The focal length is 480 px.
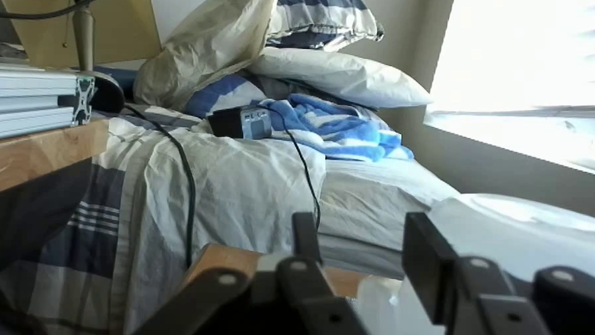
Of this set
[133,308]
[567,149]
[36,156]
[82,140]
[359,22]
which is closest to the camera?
[36,156]

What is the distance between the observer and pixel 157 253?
2.136 ft

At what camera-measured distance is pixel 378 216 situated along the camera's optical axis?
73.0 centimetres

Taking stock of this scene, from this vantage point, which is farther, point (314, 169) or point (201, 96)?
point (201, 96)

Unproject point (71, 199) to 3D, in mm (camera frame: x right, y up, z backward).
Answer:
(-185, -26, -388)

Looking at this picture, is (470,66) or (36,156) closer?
(36,156)

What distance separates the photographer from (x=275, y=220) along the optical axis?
27.00 inches

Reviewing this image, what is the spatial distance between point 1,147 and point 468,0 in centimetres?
163.5

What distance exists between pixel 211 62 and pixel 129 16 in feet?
0.755

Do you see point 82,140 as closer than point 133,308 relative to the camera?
Yes

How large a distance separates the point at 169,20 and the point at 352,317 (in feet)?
7.512

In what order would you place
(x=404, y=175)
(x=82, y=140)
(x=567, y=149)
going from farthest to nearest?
(x=567, y=149) > (x=404, y=175) > (x=82, y=140)

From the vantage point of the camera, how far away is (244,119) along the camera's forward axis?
906 mm

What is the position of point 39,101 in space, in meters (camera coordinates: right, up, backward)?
(-0.164, 0.042, -0.302)

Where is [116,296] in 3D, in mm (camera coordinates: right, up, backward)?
(-248, -177, -647)

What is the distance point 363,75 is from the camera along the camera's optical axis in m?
1.220

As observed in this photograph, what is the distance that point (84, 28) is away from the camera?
1036mm

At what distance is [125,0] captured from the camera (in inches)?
44.41

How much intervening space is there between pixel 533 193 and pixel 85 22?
0.956 metres

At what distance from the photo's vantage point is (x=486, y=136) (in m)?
1.230

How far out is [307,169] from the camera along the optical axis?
2.534 feet

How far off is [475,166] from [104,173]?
842 mm

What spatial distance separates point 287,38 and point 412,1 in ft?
4.009
